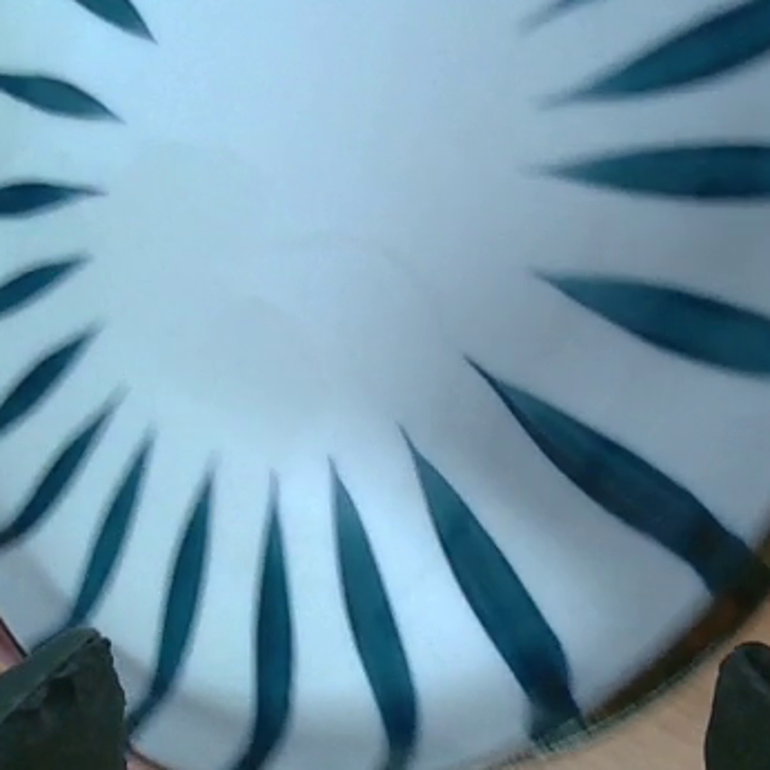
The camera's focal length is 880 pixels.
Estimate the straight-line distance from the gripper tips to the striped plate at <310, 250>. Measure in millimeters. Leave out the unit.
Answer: 80
